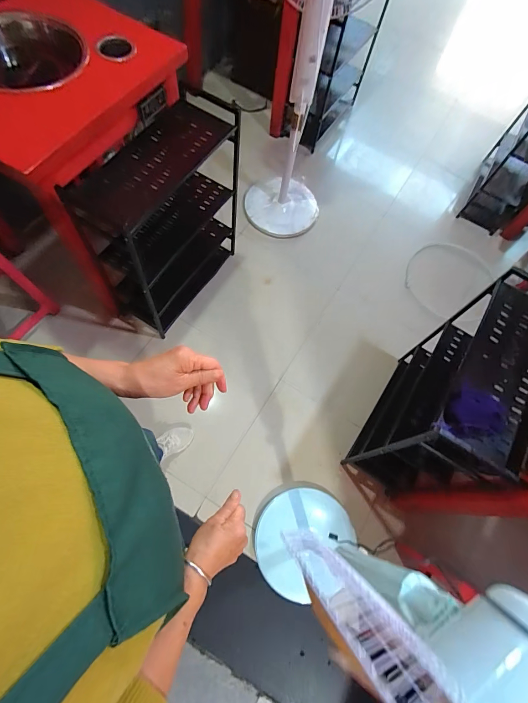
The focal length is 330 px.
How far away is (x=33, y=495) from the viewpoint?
18.9cm

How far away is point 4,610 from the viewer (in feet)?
0.48

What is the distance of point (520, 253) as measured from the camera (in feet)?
6.50

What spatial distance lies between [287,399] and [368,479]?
0.46 meters

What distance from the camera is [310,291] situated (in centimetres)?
166.5

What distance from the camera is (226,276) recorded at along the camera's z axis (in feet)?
5.62

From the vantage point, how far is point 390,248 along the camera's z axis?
1.75m

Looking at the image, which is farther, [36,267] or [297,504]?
[36,267]

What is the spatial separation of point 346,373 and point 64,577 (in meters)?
1.42

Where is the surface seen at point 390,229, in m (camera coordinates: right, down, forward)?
(0.649, -0.609, 1.801)

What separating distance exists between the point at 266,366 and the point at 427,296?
0.96 metres

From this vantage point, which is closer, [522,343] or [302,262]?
[522,343]

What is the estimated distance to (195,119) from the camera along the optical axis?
3.699ft

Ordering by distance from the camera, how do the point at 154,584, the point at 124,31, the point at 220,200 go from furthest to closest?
the point at 220,200 → the point at 124,31 → the point at 154,584

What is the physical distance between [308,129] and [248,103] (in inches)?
17.61

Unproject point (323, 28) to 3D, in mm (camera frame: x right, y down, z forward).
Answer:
(189, -1033, 1193)

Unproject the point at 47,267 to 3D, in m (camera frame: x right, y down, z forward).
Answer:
(-0.964, -0.354, 1.474)

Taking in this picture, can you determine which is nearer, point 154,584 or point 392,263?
point 154,584

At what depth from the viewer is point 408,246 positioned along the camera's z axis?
1848 millimetres

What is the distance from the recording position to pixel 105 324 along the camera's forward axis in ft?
4.86

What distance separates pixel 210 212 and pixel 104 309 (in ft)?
2.08

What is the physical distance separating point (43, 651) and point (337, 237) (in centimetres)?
182.7

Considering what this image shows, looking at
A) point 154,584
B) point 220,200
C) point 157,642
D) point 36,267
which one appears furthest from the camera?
point 36,267
